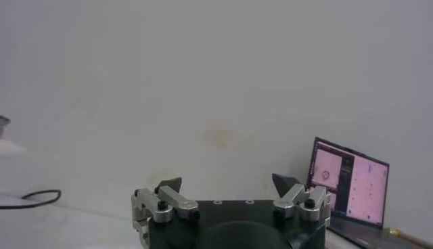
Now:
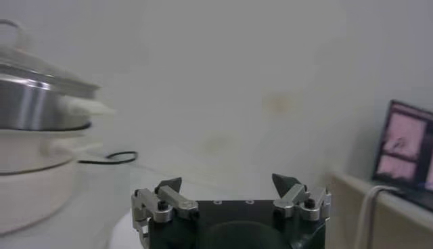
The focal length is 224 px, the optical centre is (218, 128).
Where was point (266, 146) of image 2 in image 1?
[207, 180]
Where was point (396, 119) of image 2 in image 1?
[320, 154]
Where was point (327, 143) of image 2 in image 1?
[264, 176]
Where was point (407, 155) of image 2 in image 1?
[330, 186]
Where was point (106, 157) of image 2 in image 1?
[22, 197]
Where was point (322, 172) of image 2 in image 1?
hidden
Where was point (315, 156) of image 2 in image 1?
[253, 189]
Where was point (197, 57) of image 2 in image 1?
[138, 90]
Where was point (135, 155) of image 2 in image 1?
[58, 195]
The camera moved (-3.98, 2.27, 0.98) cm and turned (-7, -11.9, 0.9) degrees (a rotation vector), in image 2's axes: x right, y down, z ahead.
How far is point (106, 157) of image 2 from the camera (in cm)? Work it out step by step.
Match in image 1: (22, 197)
Lens distortion: small
With the camera's turn undone = (22, 197) rotated by (7, 11.9, -0.9) degrees = (97, 163)
Parallax in x = 97 - 106 = -9 px, too small to triangulate
Estimated depth ≈ 70.3 cm
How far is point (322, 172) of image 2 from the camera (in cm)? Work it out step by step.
Match in image 1: hidden, so can't triangulate
Estimated depth ≈ 75.1 cm
